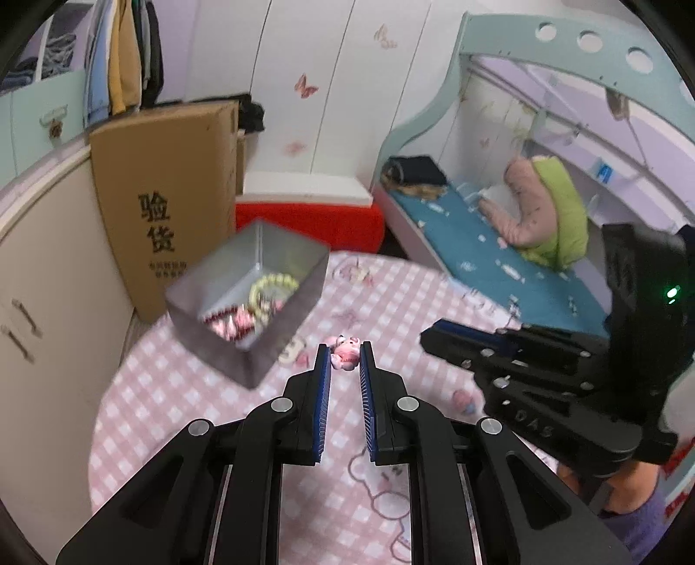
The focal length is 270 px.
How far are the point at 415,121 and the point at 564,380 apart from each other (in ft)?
5.222

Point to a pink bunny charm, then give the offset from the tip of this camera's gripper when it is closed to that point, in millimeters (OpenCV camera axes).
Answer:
[345, 351], offset (2, -5, -3)

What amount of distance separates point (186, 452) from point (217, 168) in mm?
748

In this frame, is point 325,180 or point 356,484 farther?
point 325,180

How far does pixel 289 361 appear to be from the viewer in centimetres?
24.1

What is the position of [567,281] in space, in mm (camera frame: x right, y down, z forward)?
(1304, -46, 1157)

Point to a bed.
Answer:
(478,244)

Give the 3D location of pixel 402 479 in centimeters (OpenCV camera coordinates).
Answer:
(4.9, 15.6, 17.8)

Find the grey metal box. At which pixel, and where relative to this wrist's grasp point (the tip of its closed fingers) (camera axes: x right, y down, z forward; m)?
[250,313], offset (-0.095, -0.010, 0.134)

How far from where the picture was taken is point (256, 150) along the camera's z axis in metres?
1.238

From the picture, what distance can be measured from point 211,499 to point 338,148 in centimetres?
154.8

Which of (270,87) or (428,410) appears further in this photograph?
(270,87)

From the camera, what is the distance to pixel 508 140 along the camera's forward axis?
1.451 meters

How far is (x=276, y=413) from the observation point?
7.4 centimetres

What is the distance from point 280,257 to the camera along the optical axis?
0.302 meters

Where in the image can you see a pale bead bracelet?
(272, 288)

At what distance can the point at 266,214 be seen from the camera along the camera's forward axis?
114.6cm

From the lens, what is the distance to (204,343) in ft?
0.624

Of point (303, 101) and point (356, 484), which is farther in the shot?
point (303, 101)

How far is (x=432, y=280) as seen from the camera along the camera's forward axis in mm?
376
